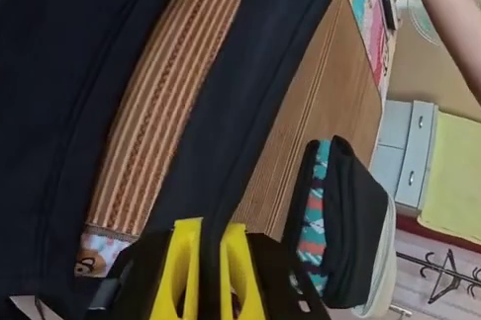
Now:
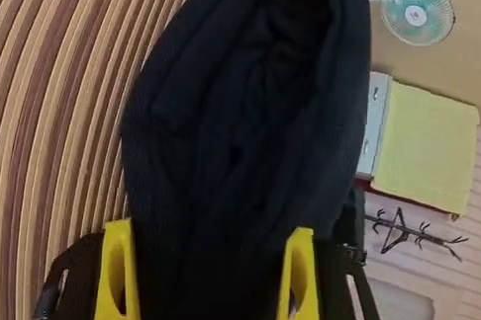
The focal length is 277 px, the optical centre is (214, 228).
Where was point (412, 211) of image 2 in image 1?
[464, 256]
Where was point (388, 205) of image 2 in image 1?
[438, 248]
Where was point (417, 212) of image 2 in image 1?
[470, 258]
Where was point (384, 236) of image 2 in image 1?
[432, 284]
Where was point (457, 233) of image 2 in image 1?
out of view
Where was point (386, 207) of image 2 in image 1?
[435, 250]
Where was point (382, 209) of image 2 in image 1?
[431, 252]
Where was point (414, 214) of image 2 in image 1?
[466, 260]
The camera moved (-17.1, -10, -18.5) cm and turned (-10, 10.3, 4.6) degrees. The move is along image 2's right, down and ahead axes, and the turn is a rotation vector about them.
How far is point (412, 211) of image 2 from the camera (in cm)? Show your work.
Match in image 1: (464, 256)
Lens distortion: too large to triangulate
Estimated depth: about 224.3 cm
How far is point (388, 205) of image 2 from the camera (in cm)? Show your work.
Match in image 1: (438, 248)
Lens distortion: too large to triangulate
Estimated depth: about 225.2 cm
